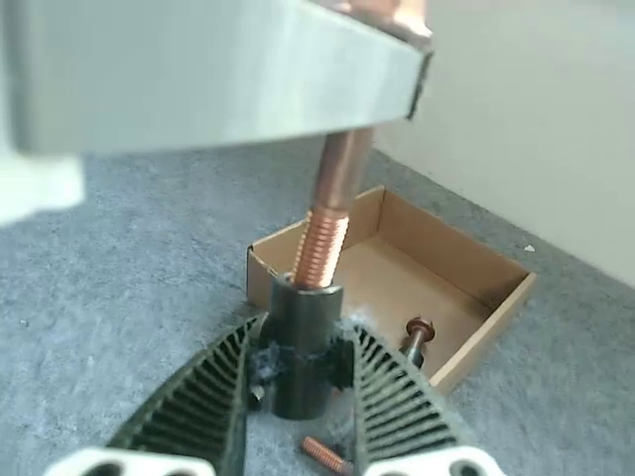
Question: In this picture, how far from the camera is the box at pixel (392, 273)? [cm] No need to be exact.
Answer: ~39cm

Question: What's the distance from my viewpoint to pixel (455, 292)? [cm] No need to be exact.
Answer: ~38cm

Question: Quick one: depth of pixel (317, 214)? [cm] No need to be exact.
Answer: ~10cm

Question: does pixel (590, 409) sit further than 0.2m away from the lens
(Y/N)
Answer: Y

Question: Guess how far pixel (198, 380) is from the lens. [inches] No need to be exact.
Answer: ~4in

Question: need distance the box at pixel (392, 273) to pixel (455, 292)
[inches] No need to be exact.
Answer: ~2in

